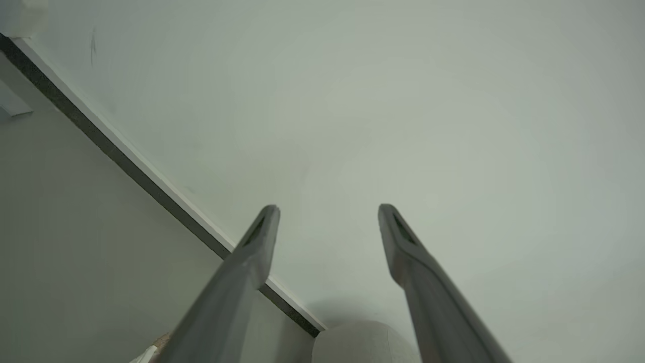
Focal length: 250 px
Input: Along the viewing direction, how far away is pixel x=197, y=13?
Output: ~44.7 cm
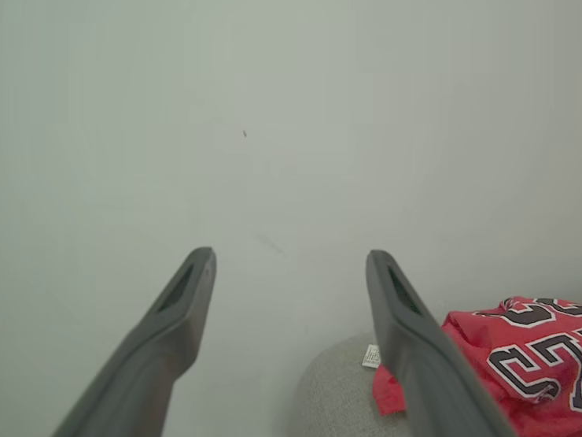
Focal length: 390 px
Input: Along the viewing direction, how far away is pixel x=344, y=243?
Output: ~59.2 cm
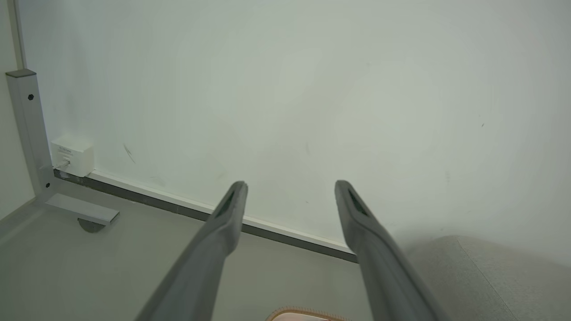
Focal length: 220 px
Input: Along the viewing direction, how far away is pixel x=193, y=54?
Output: ~49.0 cm
